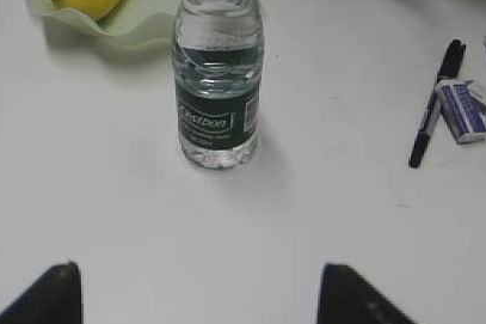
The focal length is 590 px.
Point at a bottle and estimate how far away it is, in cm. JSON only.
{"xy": [217, 53], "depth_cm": 34.7}
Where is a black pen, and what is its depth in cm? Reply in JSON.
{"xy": [454, 55], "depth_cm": 47.9}
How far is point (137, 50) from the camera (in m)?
0.513
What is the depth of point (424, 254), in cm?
38.2
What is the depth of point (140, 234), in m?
0.399
